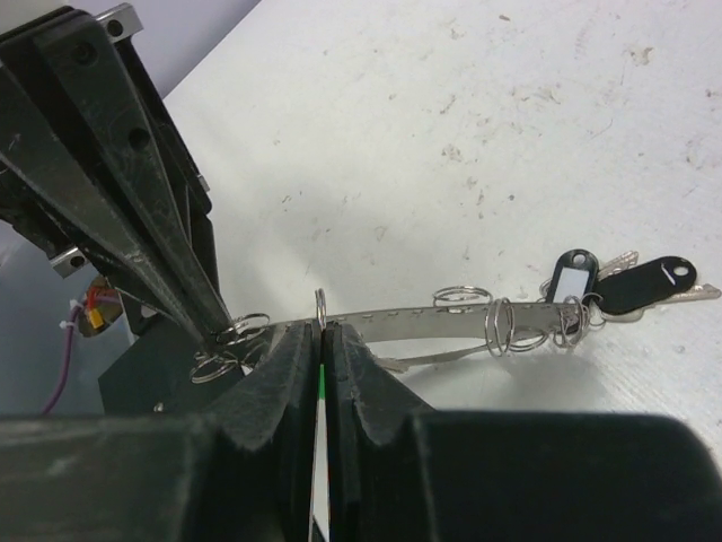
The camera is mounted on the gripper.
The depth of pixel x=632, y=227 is 28 centimetres.
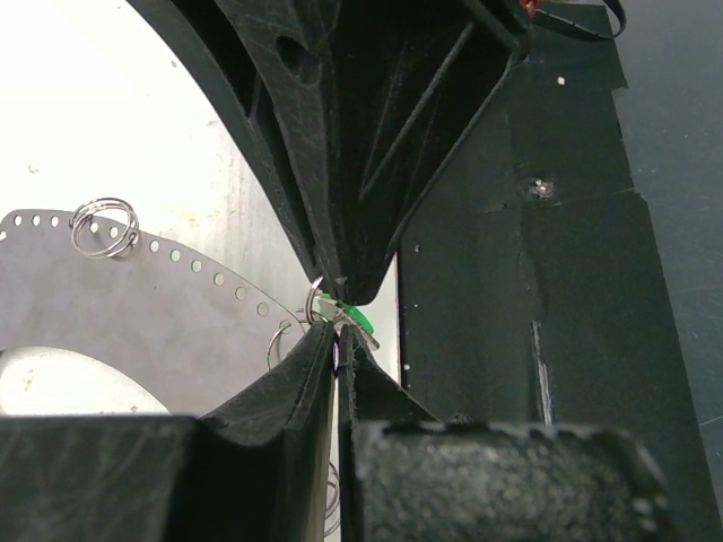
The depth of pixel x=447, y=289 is 23 centimetres.
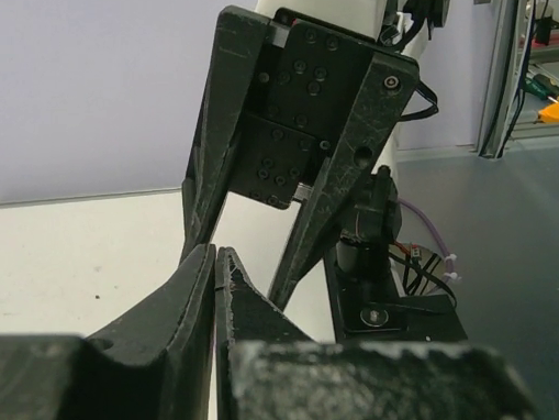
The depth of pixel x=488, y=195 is 73 centimetres.
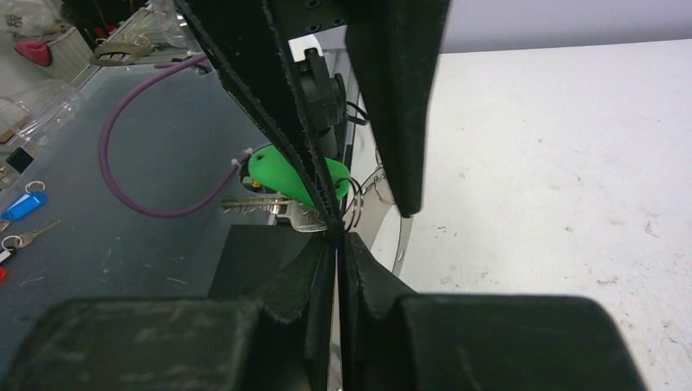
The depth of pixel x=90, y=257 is 42 centimetres.
